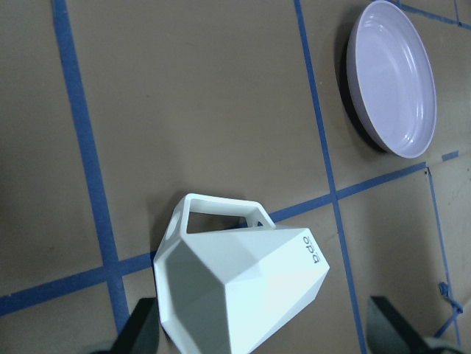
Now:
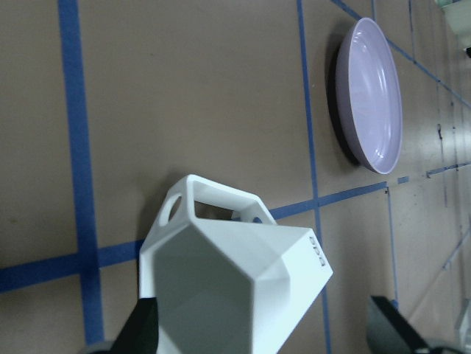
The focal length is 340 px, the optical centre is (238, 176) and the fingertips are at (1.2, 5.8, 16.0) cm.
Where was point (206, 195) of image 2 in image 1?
[207, 208]
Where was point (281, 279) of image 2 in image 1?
[256, 281]
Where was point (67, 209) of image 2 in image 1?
[91, 234]
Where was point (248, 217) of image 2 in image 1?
[252, 222]
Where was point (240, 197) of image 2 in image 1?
[240, 206]
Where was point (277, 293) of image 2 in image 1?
[252, 293]
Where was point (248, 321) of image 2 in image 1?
[223, 317]
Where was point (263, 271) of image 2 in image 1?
[237, 276]
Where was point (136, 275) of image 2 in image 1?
[153, 280]
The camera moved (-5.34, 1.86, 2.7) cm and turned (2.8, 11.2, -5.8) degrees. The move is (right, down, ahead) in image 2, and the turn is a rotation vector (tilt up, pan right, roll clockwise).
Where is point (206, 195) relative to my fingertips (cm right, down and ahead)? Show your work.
Match in image 1: (207, 208)
Lens distortion: small
Without the rotation = (207, 208) rotated by (-2.8, -11.2, 5.8) degrees = (133, 220)
Parallax in x = 133 - 206 = -73 px
Pixels from centre = 133 - 238 = -105 px
Depth = (focal length * move right - pixels from centre * move ahead) / parallax = (340 * (-5.34) - (-105) * 2.7) / (-73) = (-1815.6 - (-283.5)) / (-73) = -1532.1 / (-73) = 21.0 cm
Right of the camera = (x - centre x) * depth / focal length = (206 - 238) * 21.0 / 340 = -2.0 cm
Down from the camera = (y - centre y) * depth / focal length = (195 - 176) * 21.0 / 340 = 1.2 cm
Offset = (right, down, depth) - fingertips = (-2.0, 1.2, 21.0) - (1.2, 5.8, 16.0) = (-3.2, -4.6, 5.0) cm
Between the fingers? no
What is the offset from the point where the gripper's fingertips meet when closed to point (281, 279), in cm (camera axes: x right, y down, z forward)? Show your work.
Match in image 1: (256, 281)
Lens distortion: small
Without the rotation = (256, 281) rotated by (-2.8, -11.2, 5.8) degrees = (177, 299)
Parallax in x = 177 - 281 = -104 px
Pixels from centre = 177 - 238 = -61 px
Depth = (focal length * move right - pixels from centre * move ahead) / parallax = (340 * (-5.34) - (-61) * 2.7) / (-104) = (-1815.6 - (-164.7)) / (-104) = -1650.9 / (-104) = 15.9 cm
Right of the camera = (x - centre x) * depth / focal length = (281 - 238) * 15.9 / 340 = 2.0 cm
Down from the camera = (y - centre y) * depth / focal length = (279 - 176) * 15.9 / 340 = 4.8 cm
Offset = (right, down, depth) - fingertips = (2.0, 4.8, 15.9) - (1.2, 5.8, 16.0) = (0.8, -1.0, -0.1) cm
Between the fingers? maybe
